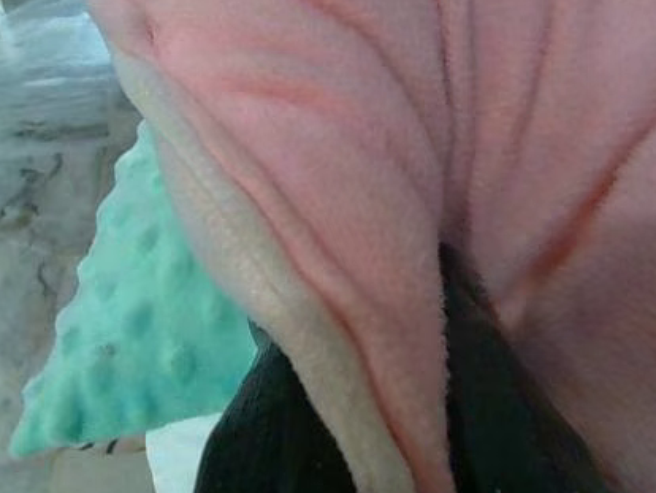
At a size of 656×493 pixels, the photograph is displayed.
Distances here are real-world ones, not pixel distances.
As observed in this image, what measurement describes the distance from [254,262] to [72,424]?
0.475 ft

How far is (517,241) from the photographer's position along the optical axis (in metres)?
0.091

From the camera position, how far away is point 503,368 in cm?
6.3

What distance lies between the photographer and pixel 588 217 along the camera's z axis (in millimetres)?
91

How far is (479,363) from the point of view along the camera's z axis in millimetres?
62

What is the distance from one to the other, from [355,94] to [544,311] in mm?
42

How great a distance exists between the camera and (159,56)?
0.076 metres

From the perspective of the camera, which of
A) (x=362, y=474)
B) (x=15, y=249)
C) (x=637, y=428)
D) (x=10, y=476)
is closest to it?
(x=362, y=474)

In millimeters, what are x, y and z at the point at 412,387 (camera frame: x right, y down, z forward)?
(8, 13, 59)

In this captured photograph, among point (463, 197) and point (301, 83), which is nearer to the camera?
point (301, 83)

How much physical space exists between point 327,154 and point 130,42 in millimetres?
33

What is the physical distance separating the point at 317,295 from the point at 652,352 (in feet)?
0.166

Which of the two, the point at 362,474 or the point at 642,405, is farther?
the point at 642,405

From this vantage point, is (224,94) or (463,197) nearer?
(224,94)

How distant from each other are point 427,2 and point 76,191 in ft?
3.512

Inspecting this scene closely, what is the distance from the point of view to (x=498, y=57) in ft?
0.296

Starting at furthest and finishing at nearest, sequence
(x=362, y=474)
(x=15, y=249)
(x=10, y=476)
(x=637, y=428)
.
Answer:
(x=15, y=249) > (x=10, y=476) > (x=637, y=428) > (x=362, y=474)

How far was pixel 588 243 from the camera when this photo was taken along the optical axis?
0.090 meters

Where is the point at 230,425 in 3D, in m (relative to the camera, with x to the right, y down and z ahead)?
(-0.009, 0.017, 0.062)

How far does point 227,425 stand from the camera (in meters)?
0.062

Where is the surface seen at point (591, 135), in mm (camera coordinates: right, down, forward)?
(38, -16, 92)

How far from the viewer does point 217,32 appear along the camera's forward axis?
0.240 feet
